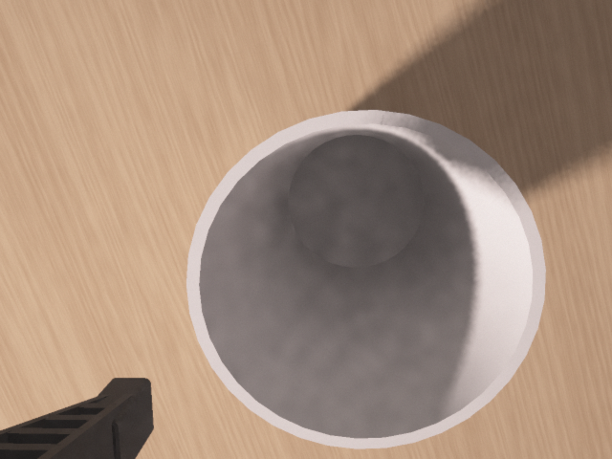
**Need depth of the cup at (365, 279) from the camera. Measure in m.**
approx. 0.235 m

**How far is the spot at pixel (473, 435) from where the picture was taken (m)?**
approx. 0.267 m

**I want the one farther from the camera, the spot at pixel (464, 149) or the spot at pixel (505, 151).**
the spot at pixel (505, 151)

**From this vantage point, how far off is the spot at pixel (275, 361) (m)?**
approx. 0.171 m

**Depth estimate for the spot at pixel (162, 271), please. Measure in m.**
approx. 0.255 m

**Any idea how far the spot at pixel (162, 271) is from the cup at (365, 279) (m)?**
approx. 0.084 m

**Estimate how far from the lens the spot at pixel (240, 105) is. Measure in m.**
approx. 0.236 m

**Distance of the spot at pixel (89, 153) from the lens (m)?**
approx. 0.244 m

